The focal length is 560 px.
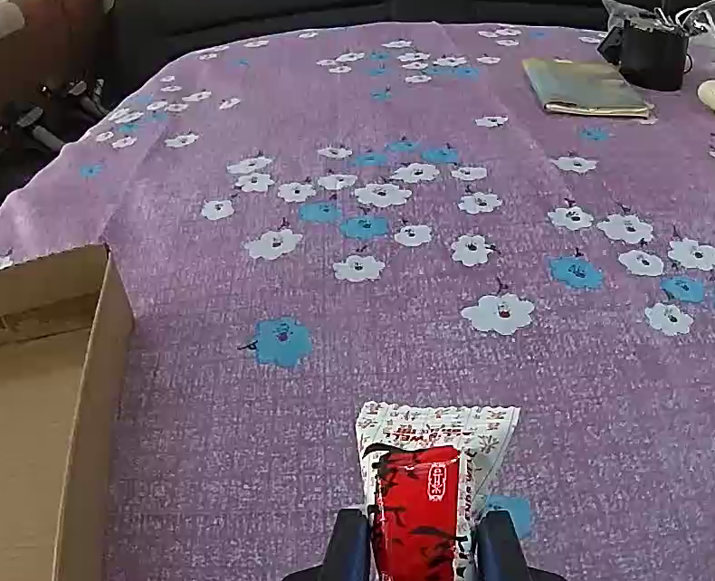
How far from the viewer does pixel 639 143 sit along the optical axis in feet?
1.030

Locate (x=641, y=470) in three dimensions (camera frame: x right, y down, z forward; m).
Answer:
(0.088, 0.054, 0.150)

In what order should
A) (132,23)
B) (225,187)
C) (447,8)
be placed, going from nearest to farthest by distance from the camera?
(225,187) < (447,8) < (132,23)

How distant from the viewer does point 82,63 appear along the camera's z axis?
4.612ft

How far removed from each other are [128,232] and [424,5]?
3.930 ft

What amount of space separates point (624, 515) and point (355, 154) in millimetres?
253

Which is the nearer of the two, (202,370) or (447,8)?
(202,370)

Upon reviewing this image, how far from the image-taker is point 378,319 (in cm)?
21.8

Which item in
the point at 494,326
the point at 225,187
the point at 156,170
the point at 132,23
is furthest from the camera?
the point at 132,23

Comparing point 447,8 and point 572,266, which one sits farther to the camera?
point 447,8

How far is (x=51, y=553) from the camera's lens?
15.1cm

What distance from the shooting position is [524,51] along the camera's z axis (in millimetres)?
469

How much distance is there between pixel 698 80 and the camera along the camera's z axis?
0.406 meters

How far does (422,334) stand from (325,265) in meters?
0.062

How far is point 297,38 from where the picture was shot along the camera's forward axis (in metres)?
0.572

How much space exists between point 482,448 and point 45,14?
1682mm

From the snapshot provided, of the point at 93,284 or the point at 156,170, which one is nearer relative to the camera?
the point at 93,284

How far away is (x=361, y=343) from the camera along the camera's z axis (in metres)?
0.209

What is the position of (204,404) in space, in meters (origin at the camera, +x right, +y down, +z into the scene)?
(-0.057, 0.040, 0.197)

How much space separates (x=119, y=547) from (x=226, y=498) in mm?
41

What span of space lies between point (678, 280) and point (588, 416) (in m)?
0.091

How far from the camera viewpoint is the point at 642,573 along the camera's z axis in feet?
0.410

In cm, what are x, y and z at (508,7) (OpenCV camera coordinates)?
(34.5, -71.4, 121.7)
